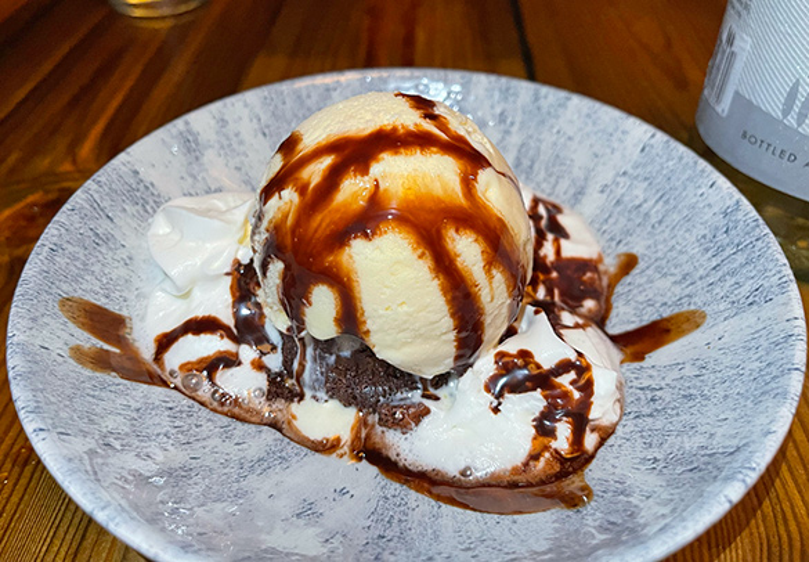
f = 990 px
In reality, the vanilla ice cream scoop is 7 centimetres wide.
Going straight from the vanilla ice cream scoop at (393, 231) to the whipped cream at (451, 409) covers 5 centimetres.
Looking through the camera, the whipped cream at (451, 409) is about 24 centimetres away.
